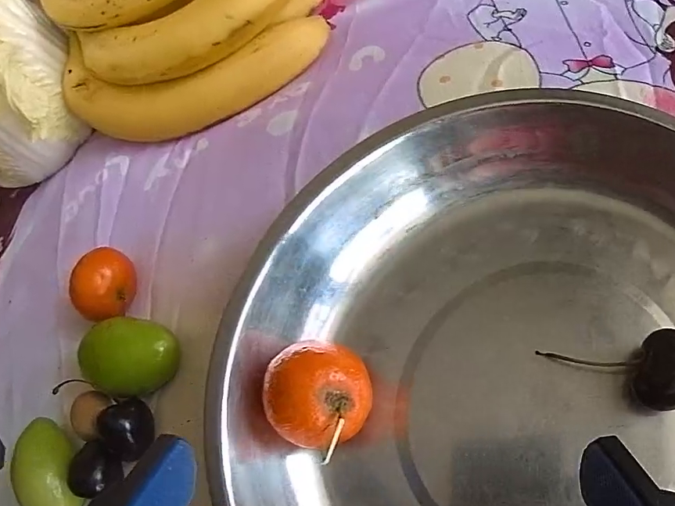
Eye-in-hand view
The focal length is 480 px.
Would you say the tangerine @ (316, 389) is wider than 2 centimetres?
yes
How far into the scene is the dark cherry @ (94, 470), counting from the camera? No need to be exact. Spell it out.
seventeen centimetres
